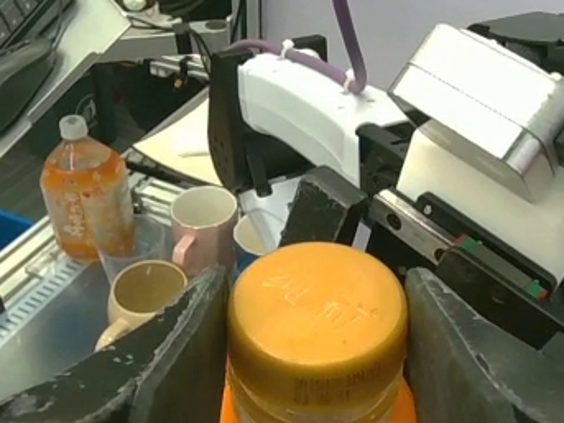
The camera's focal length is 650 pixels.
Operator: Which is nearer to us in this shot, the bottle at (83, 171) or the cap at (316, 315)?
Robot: cap
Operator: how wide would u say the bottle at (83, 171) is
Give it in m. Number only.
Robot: 0.102
